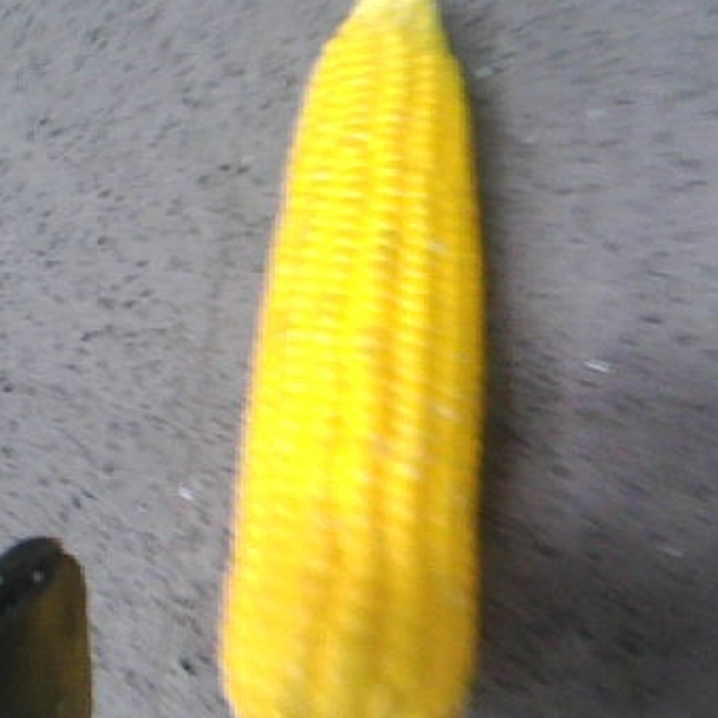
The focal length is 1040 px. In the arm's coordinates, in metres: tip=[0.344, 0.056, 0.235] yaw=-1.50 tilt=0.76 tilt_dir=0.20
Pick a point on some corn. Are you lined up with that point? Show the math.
Corn: pixel (350, 583)
Where the gripper would land if lowered straight down: (507, 679)
Offset right in the picture ≈ -0.024 m
Offset up in the picture ≈ 0.013 m
Picture right, in the arm's axes = (cos(yaw), sin(yaw)) = (cos(-1.50), sin(-1.50)) = (0.071, -0.997)
Picture up, in the arm's axes = (-sin(yaw), cos(yaw)) = (0.997, 0.071)
Move = offset right * picture right + offset up * picture up = -0.024 * (0.071, -0.997) + 0.013 * (0.997, 0.071) = (0.011, 0.025) m
Target = tip + move = (0.344, 0.056) + (0.011, 0.025) = (0.355, 0.081) m
Length of the move = sqrt(0.011^2 + 0.025^2) = 0.027 m
Lined up (within 0.02 m)? 0.027 >= 0.02, so no
